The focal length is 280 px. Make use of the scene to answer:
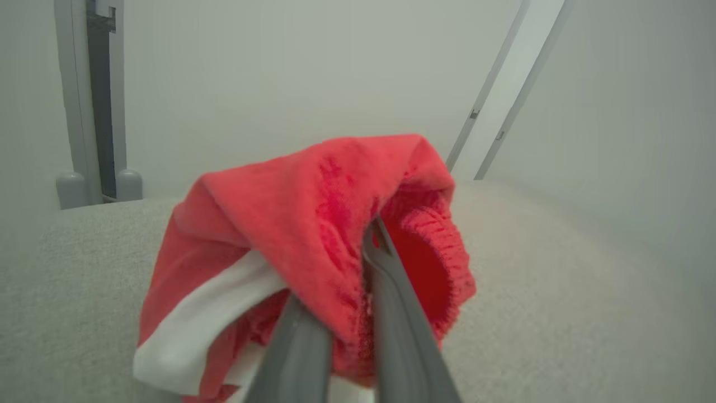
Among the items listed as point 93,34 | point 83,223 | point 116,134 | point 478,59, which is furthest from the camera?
point 478,59

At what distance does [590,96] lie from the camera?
0.720 meters

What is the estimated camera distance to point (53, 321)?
5.86 inches

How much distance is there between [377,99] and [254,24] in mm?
358

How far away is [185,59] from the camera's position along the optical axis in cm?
44.4

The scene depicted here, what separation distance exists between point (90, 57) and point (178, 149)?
0.597ft

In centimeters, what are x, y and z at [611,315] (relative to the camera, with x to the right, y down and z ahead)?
(27.3, 12.4, 27.7)

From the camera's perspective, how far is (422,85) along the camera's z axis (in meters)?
0.811

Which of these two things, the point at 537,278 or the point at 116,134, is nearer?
the point at 537,278

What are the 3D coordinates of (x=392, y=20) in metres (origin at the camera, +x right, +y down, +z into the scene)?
(0.087, -0.423, 0.635)

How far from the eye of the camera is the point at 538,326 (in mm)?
229

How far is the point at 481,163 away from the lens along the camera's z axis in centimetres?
106.9

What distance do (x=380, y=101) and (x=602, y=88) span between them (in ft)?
1.952

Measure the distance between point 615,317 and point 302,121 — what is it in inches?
24.44

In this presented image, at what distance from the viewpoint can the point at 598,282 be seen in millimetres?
334

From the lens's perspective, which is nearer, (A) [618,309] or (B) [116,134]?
(A) [618,309]

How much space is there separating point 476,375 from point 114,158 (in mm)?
597

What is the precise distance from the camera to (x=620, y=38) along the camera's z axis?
64.8 cm

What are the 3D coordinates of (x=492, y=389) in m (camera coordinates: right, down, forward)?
(0.087, 0.121, 0.169)

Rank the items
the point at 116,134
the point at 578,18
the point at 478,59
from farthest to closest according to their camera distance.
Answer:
1. the point at 478,59
2. the point at 578,18
3. the point at 116,134

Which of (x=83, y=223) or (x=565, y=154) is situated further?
(x=565, y=154)

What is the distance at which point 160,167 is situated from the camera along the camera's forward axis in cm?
50.7

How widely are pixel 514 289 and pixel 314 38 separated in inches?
22.09
